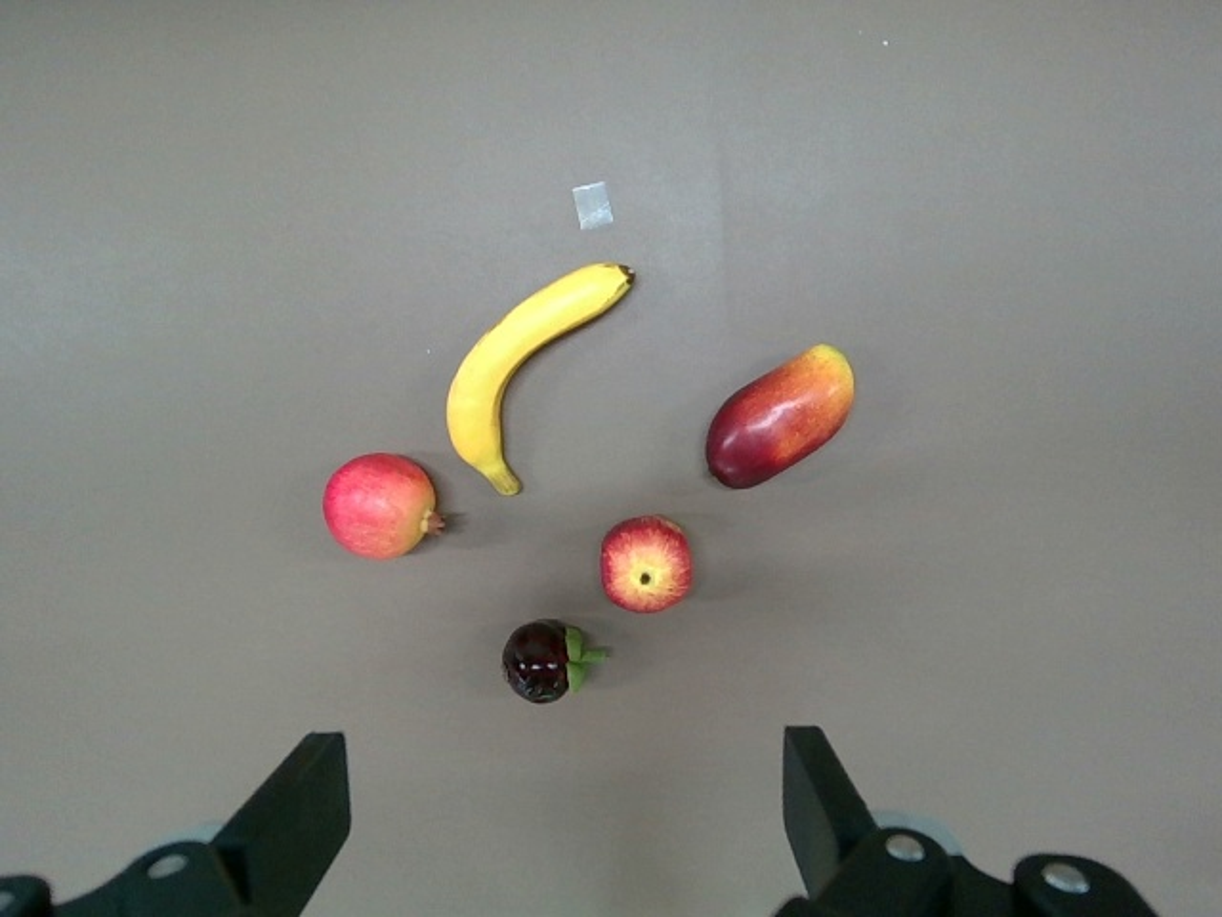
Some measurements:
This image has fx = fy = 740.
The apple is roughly 7 cm across.
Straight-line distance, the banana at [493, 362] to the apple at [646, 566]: 18 cm.
